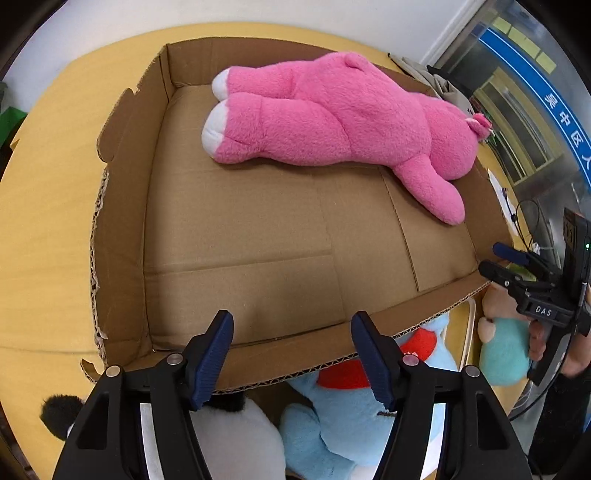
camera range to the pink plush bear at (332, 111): 18 cm
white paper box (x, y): No white paper box in this image
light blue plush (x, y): (355, 425)
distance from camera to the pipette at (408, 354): No pipette in this image
